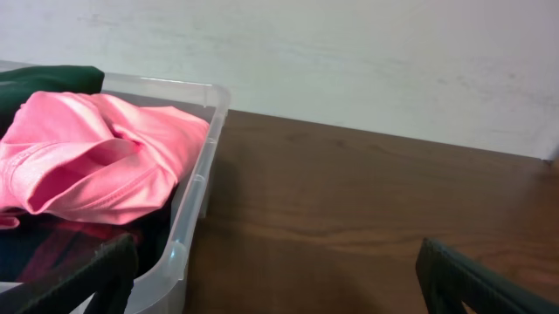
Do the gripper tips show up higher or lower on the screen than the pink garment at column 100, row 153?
lower

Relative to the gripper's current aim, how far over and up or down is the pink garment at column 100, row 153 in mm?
109 left; 1 up

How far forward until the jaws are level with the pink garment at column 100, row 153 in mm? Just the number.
85

